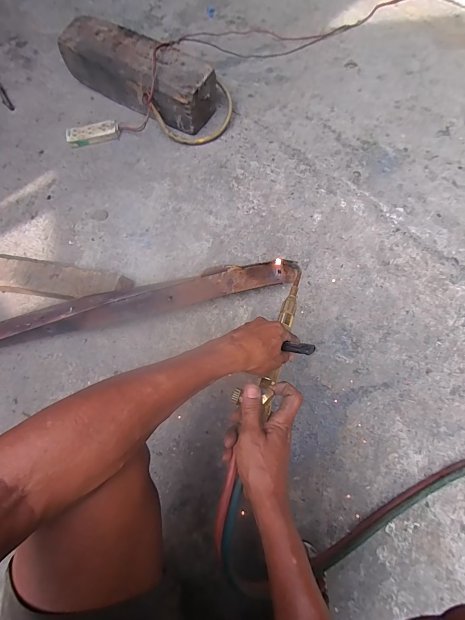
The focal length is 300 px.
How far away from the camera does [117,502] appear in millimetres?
272

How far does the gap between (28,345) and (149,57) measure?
748 mm

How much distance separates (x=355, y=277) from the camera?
668mm

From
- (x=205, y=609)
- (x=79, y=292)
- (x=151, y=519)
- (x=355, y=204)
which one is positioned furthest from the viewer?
(x=355, y=204)

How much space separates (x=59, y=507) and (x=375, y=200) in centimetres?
80.0

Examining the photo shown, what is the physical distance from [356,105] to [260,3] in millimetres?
519

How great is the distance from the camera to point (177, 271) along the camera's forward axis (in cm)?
68.9

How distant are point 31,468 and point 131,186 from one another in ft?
2.327

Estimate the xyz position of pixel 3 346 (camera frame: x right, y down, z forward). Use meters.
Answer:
(-0.479, 0.076, 0.627)

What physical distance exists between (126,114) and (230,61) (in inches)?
13.62

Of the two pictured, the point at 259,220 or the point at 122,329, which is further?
the point at 259,220

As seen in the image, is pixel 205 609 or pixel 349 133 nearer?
pixel 205 609

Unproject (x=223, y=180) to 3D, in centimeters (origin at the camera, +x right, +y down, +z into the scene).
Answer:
(-2.2, -33.2, 76.8)

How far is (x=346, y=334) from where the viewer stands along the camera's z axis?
62.8 cm

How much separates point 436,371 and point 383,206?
0.389m

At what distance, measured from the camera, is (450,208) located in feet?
2.321

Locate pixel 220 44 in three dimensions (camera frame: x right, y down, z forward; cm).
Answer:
(-3.6, -80.3, 90.6)

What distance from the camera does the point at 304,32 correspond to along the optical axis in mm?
915

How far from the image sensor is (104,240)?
72.2 centimetres

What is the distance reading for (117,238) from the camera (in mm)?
723

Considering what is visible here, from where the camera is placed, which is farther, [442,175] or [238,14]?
[238,14]

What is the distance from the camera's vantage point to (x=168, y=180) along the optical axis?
77.1cm

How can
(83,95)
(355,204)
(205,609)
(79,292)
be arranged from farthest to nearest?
(83,95)
(355,204)
(79,292)
(205,609)
